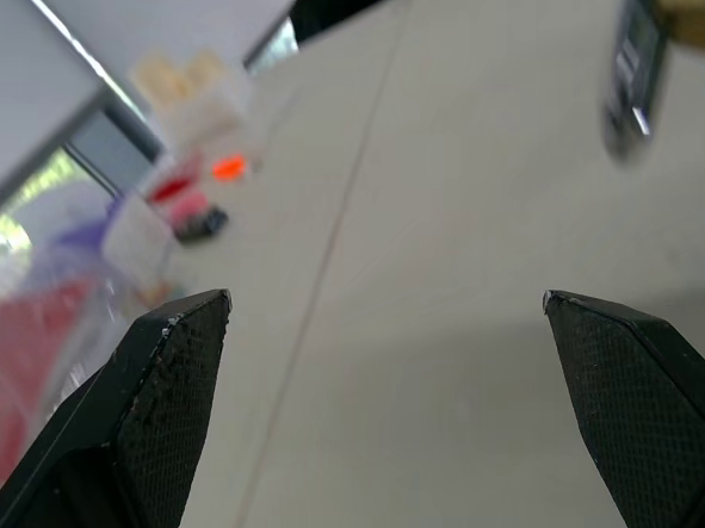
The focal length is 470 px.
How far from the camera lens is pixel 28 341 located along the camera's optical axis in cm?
28.7

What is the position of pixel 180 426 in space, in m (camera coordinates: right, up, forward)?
(-0.026, -0.025, 0.071)

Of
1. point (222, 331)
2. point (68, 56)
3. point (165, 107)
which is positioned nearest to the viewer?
point (222, 331)

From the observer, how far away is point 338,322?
245 mm

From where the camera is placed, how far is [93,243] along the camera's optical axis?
33.8cm

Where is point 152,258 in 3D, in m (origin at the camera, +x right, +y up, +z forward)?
(-0.160, 0.005, 0.371)

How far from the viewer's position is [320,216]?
0.324 metres

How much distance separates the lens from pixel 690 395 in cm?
6.0

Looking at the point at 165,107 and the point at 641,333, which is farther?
the point at 165,107

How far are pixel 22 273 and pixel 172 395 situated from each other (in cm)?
33.6

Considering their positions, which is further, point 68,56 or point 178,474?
point 68,56

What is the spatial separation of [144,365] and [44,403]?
24.5 centimetres

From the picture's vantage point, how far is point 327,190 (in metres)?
0.344

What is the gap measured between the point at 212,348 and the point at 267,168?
35.9 centimetres

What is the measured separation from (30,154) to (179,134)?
0.323 meters

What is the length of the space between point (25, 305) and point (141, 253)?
0.280ft

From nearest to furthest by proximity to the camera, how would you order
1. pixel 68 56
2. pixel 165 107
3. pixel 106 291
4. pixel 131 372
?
pixel 131 372 → pixel 106 291 → pixel 165 107 → pixel 68 56

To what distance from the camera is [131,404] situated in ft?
0.191

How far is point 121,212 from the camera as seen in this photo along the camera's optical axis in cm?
36.8

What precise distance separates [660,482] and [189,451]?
0.070 m

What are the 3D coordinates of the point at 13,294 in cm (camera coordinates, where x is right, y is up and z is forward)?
(-23.6, -2.2, 31.9)

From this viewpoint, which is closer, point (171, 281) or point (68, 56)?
point (171, 281)

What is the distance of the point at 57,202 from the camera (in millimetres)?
370
